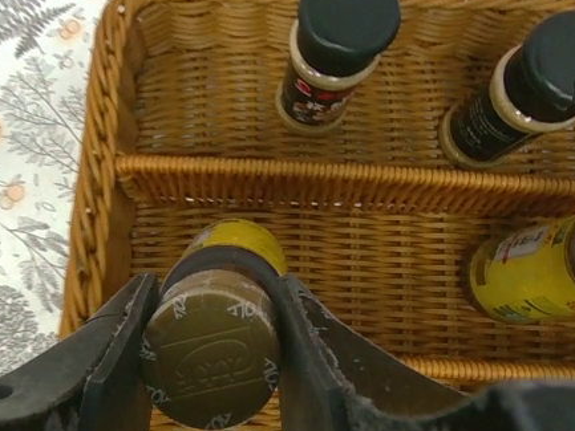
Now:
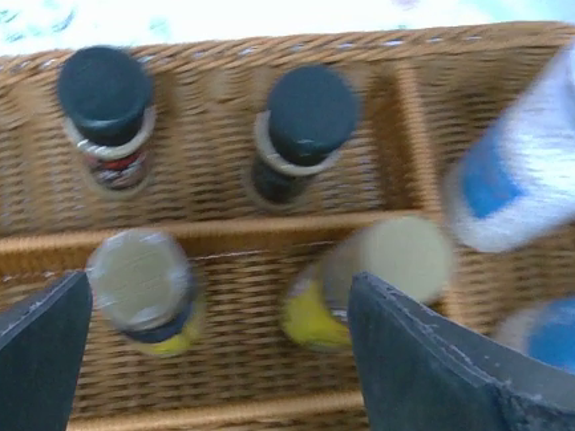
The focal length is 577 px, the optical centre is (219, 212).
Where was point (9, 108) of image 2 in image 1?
[207, 27]
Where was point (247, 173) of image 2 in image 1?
[443, 124]
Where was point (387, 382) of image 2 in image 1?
on the gripper
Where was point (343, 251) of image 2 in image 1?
out of view
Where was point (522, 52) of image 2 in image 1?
out of view
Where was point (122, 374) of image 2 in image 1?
hidden
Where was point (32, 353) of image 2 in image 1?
on the gripper
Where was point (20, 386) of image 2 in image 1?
on the gripper
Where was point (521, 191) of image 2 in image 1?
out of view
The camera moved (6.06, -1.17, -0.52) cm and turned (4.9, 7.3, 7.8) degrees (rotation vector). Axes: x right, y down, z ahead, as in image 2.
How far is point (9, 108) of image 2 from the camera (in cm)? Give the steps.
In image 1: (207, 27)
Lens distortion: small
With the camera's turn undone = (207, 27) rotated by (-4.9, -7.3, -7.8) degrees = (113, 86)
Shift in x = 113 - 9 = 104 px
Pixels from centre = 113 - 219 = -106 px
Depth = (focal length * move right - pixels from centre * move ahead) / shift = (577 * 6.06 - (-106) * (-0.52)) / 104 = (3496.62 - 55.12) / 104 = 3441.5 / 104 = 33.1 cm
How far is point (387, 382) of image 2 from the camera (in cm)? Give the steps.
In image 1: it moves with the camera, so can't triangulate
Estimated depth ~ 11.4 cm
